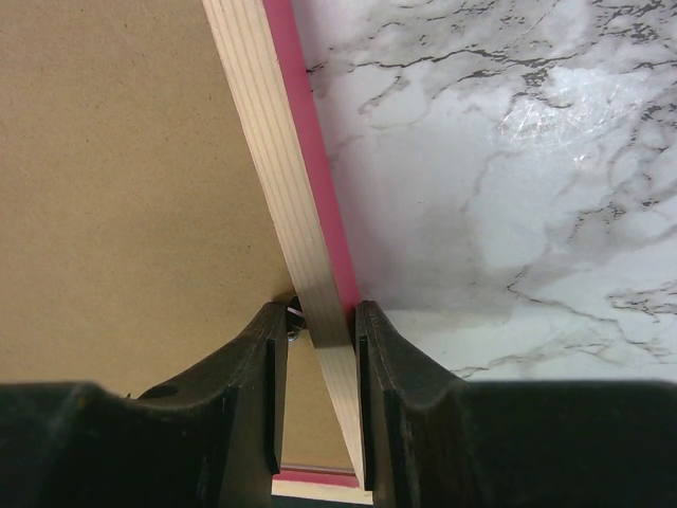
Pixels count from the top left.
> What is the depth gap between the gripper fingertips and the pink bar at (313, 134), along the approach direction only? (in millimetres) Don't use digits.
twenty-two millimetres
